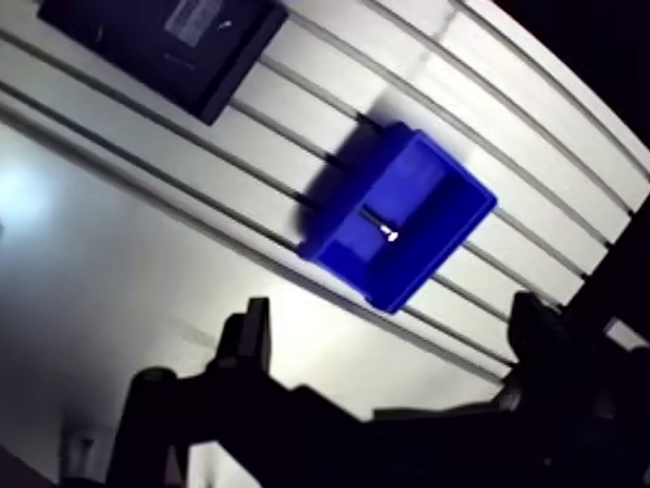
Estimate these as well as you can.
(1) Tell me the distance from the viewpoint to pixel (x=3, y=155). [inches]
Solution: The camera is 18in from pixel (x=3, y=155).
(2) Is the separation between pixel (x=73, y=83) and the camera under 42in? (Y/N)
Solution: Y
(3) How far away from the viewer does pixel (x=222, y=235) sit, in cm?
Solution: Estimated at 51cm.
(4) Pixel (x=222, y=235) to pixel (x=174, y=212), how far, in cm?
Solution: roughly 6cm
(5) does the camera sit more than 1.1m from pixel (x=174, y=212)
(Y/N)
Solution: N
